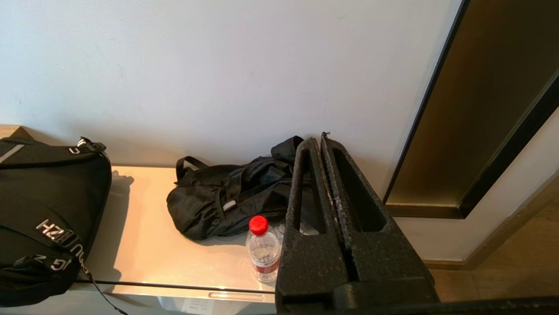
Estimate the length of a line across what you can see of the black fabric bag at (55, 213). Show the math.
Physical size ≈ 33.7 cm
Edges: (55, 146), (55, 294)
Size in pixels = 294 - 146 = 148 px
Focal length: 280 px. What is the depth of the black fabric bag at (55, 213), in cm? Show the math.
Depth = focal length · physical size / size in pixels = 280 · 33.7 / 148 = 63.8 cm
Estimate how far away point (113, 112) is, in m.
0.747
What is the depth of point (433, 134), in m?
0.742
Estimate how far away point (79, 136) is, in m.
0.827
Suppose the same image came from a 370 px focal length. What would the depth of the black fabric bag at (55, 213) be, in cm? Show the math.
Depth = focal length · physical size / size in pixels = 370 · 33.7 / 148 = 84.3 cm
